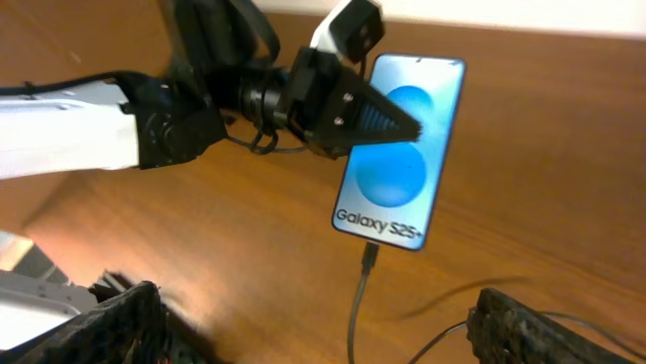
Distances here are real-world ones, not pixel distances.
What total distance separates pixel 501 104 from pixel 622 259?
0.898 ft

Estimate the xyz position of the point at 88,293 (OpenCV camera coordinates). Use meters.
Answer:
(-0.274, 0.133, 0.384)

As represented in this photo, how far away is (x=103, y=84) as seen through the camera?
0.876 feet

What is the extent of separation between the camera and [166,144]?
0.27 m

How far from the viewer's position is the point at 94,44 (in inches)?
30.97

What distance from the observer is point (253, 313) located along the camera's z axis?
48.8cm

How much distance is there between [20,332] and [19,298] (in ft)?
0.11

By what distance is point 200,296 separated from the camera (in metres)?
0.53

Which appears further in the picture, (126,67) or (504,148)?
(126,67)

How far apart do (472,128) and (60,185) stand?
0.94 meters

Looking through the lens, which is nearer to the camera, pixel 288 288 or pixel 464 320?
pixel 464 320

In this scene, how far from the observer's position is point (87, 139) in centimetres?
24.5

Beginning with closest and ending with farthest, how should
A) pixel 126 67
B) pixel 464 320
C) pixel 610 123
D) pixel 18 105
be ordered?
pixel 18 105
pixel 464 320
pixel 610 123
pixel 126 67

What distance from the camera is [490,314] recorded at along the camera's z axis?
0.284 feet

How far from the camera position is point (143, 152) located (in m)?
0.27

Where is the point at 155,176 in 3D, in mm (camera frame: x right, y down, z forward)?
(-357, -10, 710)

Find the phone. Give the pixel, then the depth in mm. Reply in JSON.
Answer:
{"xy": [404, 167], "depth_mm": 260}

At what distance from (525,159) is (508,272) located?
174 mm
